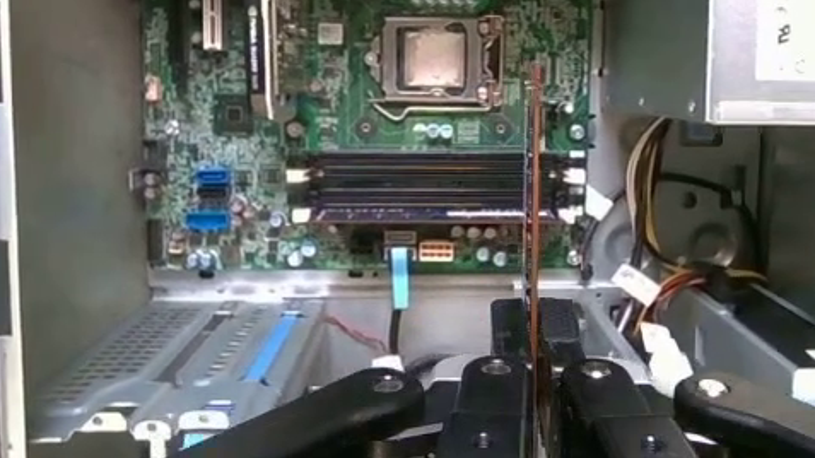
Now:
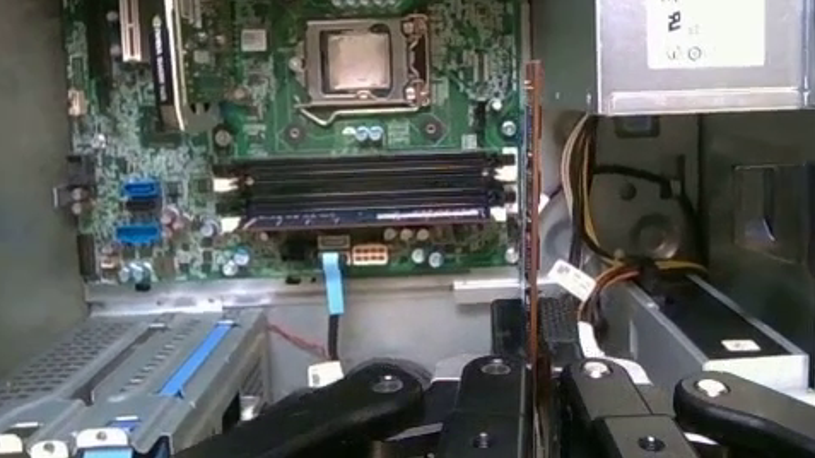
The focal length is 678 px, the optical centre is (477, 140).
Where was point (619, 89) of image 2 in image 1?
[726, 99]
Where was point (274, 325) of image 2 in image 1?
[333, 317]
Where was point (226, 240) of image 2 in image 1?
[292, 231]
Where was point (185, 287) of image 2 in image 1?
[247, 276]
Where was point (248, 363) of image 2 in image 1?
[314, 353]
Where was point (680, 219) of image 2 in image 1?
[738, 229]
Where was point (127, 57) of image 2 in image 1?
[207, 45]
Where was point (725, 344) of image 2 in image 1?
[810, 353]
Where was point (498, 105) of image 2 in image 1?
[569, 108]
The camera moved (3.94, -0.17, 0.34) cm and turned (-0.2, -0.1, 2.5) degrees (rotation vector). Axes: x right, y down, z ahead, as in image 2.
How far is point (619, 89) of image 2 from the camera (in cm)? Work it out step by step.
Match in image 1: (726, 99)
Lens distortion: small
Without the rotation = (726, 99) rotated by (0.2, 0.1, -2.5) degrees = (725, 86)
Disparity in x = 725 - 619 = 106 px
Pixels from centre = 725 - 477 = 248 px
Depth = (focal length * move right - pixels from centre * move ahead) / disparity = (678 * 3.94 - 248 * 0.34) / 106 = (2671.32 - 84.32) / 106 = 2587 / 106 = 24.4 cm
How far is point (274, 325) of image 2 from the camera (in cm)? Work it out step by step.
Match in image 1: (333, 317)
Lens distortion: small
Without the rotation = (333, 317) rotated by (0.2, 0.1, -2.5) degrees = (342, 320)
Disparity in x = 342 - 274 = 68 px
Pixels from centre = 342 - 477 = -135 px
Depth = (focal length * move right - pixels from centre * move ahead) / disparity = (678 * 3.94 - (-135) * 0.34) / 68 = (2671.32 - (-45.9)) / 68 = 2717.22 / 68 = 40.0 cm
